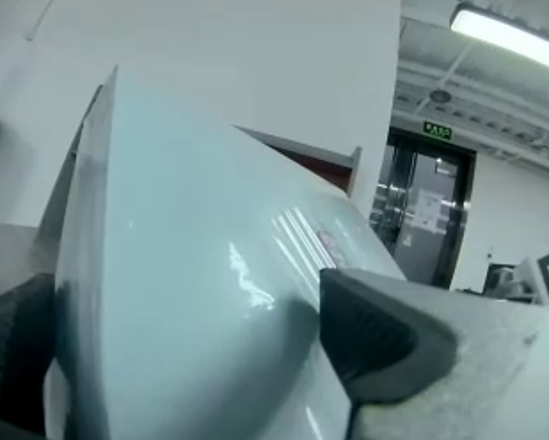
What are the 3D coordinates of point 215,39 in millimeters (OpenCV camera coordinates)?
(-193, -680, 852)

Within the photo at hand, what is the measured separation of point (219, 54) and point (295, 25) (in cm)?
30.7

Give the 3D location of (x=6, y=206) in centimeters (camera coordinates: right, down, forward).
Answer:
(-127.1, 1.7, 90.3)

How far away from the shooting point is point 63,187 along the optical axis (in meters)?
0.75

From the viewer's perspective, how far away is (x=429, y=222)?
3518mm

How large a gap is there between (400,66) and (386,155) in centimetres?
141.7

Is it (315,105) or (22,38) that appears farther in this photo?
(22,38)

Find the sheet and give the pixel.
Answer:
(203, 337)

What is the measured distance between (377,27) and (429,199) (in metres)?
3.19

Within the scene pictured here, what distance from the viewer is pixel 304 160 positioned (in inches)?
28.84

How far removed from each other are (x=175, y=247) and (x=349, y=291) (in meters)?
0.05

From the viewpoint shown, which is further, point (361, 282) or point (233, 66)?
point (233, 66)

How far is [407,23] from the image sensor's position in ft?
6.16

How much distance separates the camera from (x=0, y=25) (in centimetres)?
99.6

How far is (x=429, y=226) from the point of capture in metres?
3.52

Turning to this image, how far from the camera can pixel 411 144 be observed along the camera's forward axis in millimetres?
3538

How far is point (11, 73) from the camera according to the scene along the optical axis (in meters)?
0.94

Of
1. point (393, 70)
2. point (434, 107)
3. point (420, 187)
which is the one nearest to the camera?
point (393, 70)
